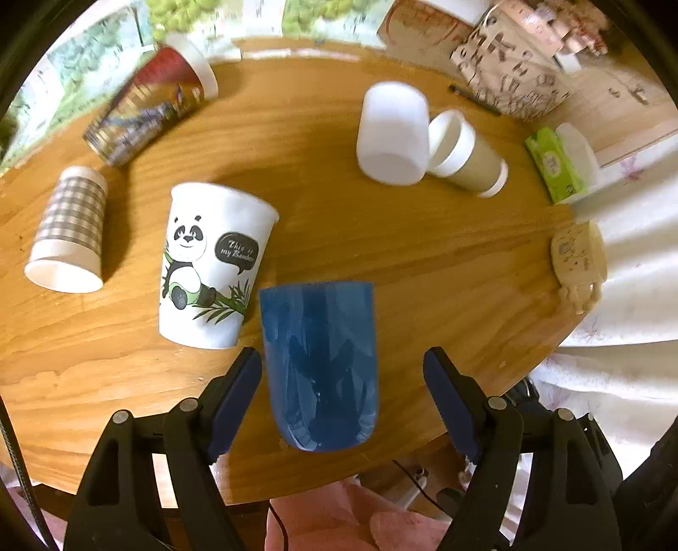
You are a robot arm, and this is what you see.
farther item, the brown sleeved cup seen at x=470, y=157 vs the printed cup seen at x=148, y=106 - the brown sleeved cup
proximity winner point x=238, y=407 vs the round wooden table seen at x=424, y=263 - point x=238, y=407
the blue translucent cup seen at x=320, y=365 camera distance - 12.9 centimetres
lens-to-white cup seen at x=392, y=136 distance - 17.9 centimetres
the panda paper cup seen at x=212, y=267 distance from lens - 12.0 centimetres
